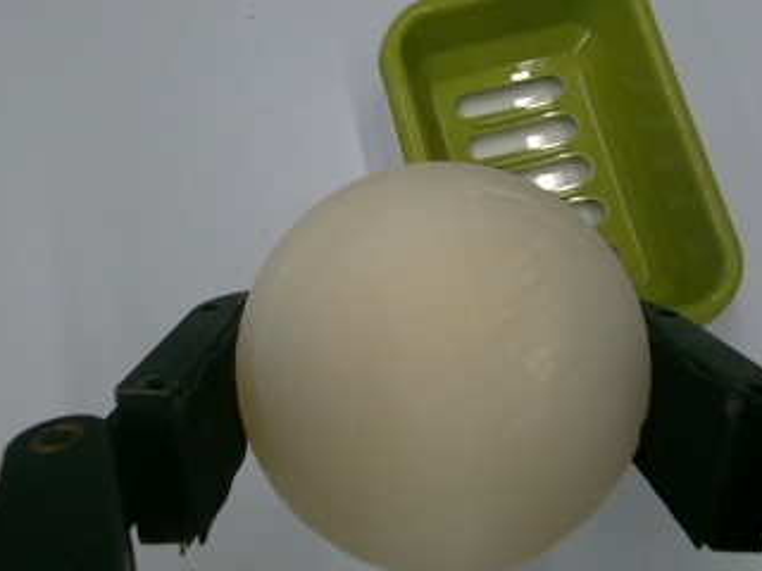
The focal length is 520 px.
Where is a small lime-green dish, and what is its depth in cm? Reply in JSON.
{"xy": [532, 82], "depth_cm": 19.5}
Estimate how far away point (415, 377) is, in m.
0.07
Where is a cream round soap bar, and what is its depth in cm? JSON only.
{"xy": [444, 341], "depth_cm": 7.1}
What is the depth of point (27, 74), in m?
0.22
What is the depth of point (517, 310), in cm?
7.1
